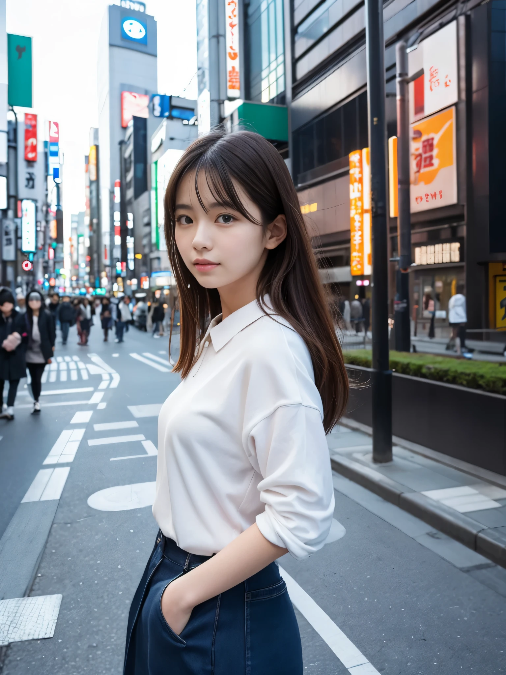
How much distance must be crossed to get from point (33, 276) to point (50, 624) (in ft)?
155

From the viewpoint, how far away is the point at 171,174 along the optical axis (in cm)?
130

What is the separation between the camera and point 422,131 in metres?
17.2

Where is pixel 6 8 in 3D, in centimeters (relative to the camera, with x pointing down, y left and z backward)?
(-992, 745, -1728)

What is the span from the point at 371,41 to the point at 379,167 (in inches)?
51.2

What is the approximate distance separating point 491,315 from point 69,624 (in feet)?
47.7

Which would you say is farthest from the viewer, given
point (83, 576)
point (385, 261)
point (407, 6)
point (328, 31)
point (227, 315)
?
point (328, 31)

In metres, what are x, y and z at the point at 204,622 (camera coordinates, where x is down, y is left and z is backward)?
(0.56, 0.10, -1.12)

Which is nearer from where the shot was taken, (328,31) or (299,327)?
(299,327)

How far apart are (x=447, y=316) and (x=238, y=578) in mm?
17347

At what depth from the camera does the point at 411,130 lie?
17.6 meters

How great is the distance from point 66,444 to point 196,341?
5.99 m

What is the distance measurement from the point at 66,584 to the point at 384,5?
19816mm

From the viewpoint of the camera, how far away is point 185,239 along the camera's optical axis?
4.12 feet

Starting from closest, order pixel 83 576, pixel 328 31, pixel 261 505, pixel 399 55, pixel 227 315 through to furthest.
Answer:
pixel 261 505, pixel 227 315, pixel 83 576, pixel 399 55, pixel 328 31

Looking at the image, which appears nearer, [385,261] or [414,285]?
[385,261]

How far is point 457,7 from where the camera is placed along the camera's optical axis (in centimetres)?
1537

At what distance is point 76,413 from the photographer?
8.90m

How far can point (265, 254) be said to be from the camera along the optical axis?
1.32m

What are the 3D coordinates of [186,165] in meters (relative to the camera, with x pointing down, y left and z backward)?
(-0.37, 0.14, -1.24)

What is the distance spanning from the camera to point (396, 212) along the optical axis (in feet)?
56.1

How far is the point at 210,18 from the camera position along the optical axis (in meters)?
21.7

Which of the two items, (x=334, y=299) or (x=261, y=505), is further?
(x=334, y=299)
